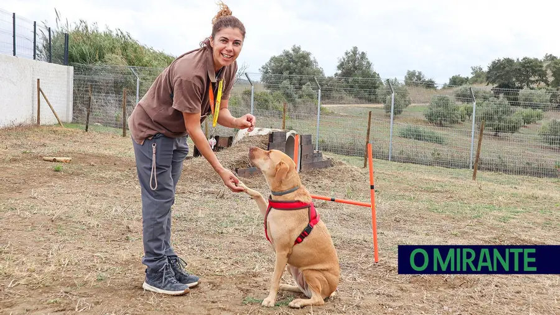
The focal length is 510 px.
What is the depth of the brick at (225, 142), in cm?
1142.2
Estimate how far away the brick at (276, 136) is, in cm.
1029.7
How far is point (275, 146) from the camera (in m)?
10.27
